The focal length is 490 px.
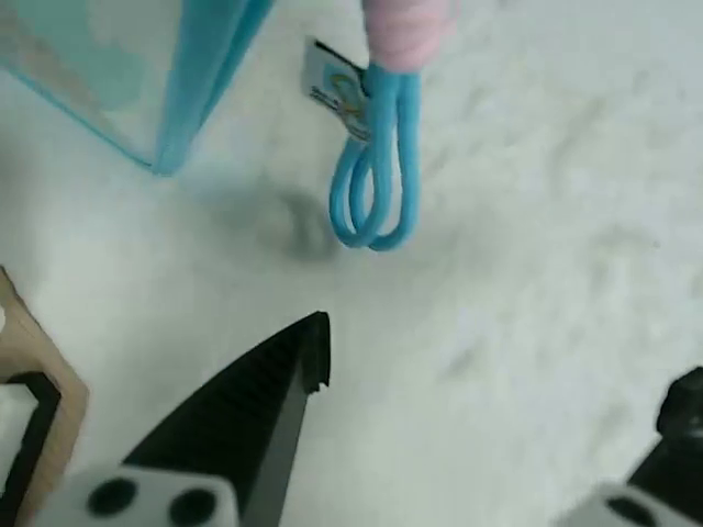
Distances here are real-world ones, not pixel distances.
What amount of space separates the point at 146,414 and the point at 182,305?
0.04 meters

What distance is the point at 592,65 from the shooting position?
0.804ft

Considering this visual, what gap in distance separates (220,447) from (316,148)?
0.17 meters

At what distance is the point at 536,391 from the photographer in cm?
20.0

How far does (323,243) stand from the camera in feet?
0.73

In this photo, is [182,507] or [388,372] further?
[388,372]

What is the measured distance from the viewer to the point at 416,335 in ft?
0.68

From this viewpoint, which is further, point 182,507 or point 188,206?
point 188,206

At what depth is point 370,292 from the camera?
215mm

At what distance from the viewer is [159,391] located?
0.20 m

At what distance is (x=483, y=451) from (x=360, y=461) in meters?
0.05

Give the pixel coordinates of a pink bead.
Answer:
(405, 26)

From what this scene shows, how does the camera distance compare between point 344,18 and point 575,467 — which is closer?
point 575,467

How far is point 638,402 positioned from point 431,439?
0.09m

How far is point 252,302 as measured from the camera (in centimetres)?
21.4

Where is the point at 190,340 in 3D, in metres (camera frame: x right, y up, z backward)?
(-0.072, -0.032, -0.208)

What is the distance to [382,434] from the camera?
195 mm

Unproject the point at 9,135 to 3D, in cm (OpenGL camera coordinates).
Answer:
(-16.9, 6.1, -23.6)
